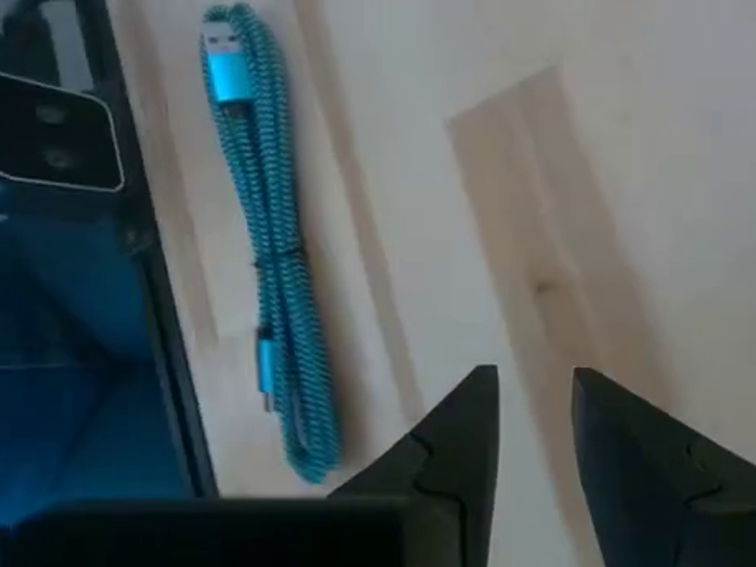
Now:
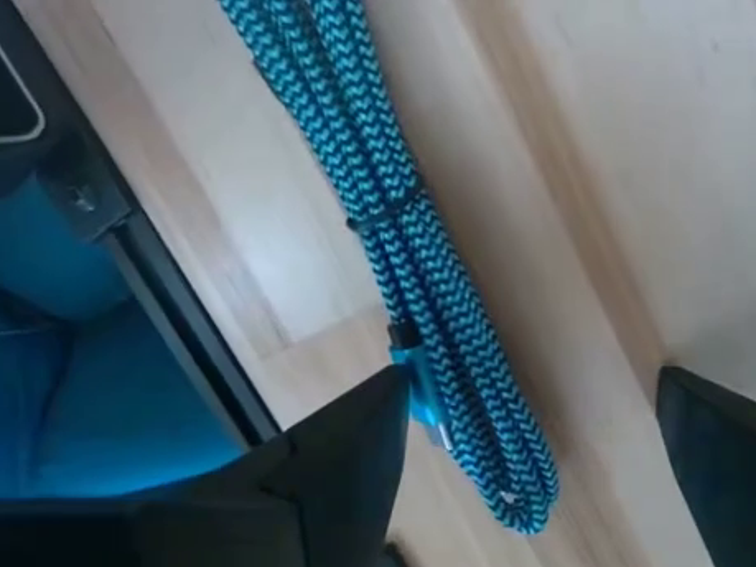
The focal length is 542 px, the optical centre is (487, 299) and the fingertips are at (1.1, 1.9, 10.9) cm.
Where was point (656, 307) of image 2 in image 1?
[409, 346]
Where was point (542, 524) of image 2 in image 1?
[321, 478]
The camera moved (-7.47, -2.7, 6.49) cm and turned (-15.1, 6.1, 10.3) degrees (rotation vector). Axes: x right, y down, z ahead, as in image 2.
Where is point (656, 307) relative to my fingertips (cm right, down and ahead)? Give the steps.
Same point in image 1: (409, 346)
Lens distortion: small
Corrected for the turn = (409, 346) rotated by (15.1, -6.1, -10.3) degrees = (345, 221)
Shift in x = 345 - 656 = -311 px
Pixels from centre = 345 - 487 = -142 px
Depth = (focal length * move right - pixels from centre * move ahead) / shift = (542 * (-7.47) - (-142) * 6.49) / (-311) = (-4048.74 - (-921.58)) / (-311) = -3127.16 / (-311) = 10.1 cm
Right of the camera = (x - centre x) * depth / focal length = (656 - 487) * 10.1 / 542 = 3.1 cm
Down from the camera = (y - centre y) * depth / focal length = (307 - 299) * 10.1 / 542 = 0.1 cm
From the fingertips = (right, down, depth) - fingertips = (3.1, 0.1, 10.1) - (1.1, 1.9, 10.9) = (2.0, -1.8, -0.8) cm
Would closing now pinch that exact spot? no
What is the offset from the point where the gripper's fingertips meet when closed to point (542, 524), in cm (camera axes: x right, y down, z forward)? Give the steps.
Same point in image 1: (321, 478)
Lens distortion: small
Corrected for the turn = (321, 478) rotated by (15.1, -6.1, -10.3) degrees = (289, 364)
Shift in x = 289 - 542 = -253 px
Pixels from centre = 289 - 487 = -198 px
Depth = (focal length * move right - pixels from centre * move ahead) / shift = (542 * (-7.47) - (-198) * 6.49) / (-253) = (-4048.74 - (-1285.02)) / (-253) = -2763.72 / (-253) = 10.9 cm
Right of the camera = (x - centre x) * depth / focal length = (542 - 487) * 10.9 / 542 = 1.1 cm
Down from the camera = (y - centre y) * depth / focal length = (524 - 299) * 10.9 / 542 = 4.5 cm
From the fingertips = (right, down, depth) - fingertips = (1.1, 4.5, 10.9) - (1.1, 1.9, 10.9) = (0.0, 2.6, 0.0) cm
Would closing now pinch that exact spot? no
